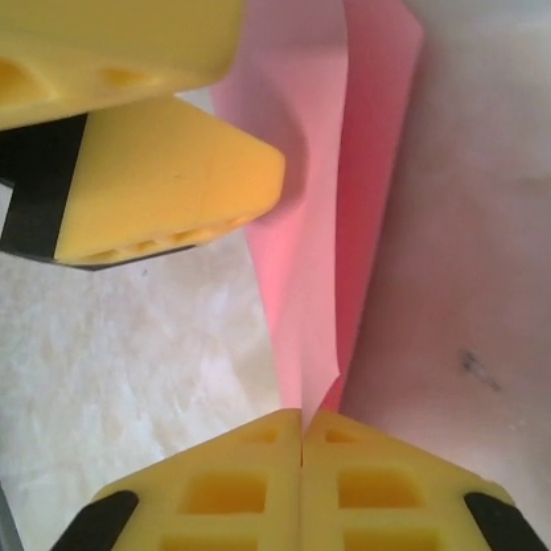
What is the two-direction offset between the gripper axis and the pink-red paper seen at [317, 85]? Right by 0.004 metres, then up by 0.047 metres
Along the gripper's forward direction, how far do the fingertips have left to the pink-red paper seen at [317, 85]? About 0.090 metres
